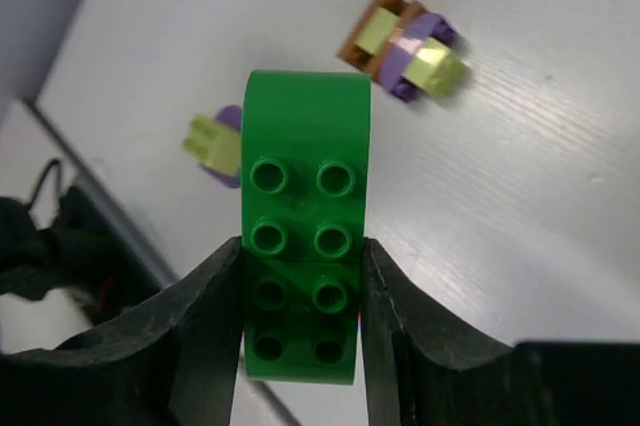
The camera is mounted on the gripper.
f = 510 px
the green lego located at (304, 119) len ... 0.082 m
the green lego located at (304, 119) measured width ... 0.030 m
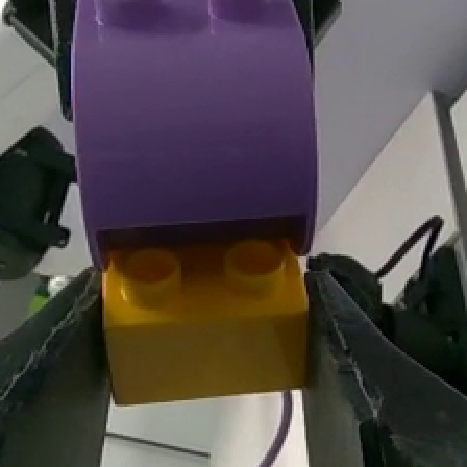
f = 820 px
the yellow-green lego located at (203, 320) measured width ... 0.029 m
